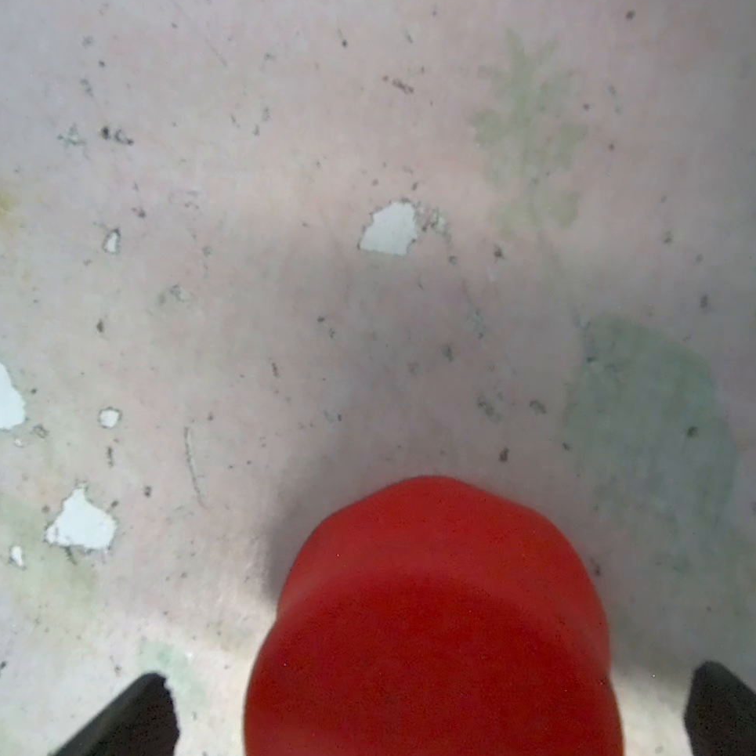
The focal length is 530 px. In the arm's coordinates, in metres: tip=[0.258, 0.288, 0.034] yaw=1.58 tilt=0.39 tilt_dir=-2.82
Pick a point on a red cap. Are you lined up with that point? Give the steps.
Red cap: at (433, 676)
Spot straight below the gripper: (420, 691)
Error right in the picture ≈ 0.004 m
Error up in the picture ≈ 0.013 m
Picture right, in the arm's axes = (cos(yaw), sin(yaw)) = (cos(1.58), sin(1.58)) = (-0.009, 1.000)
Picture up, in the arm's axes = (-sin(yaw), cos(yaw)) = (-1.000, -0.009)
Move = error right · picture right + error up · picture up = 0.004 · (-0.009, 1.000) + 0.013 · (-1.000, -0.009) = (-0.013, 0.004) m
Target = tip + move = (0.258, 0.288) + (-0.013, 0.004) = (0.245, 0.292) m
Distance to move = √((-0.013)² + 0.004²) = 0.014 m
Lined up (within 0.02 m)? 0.014 < 0.02, so yes
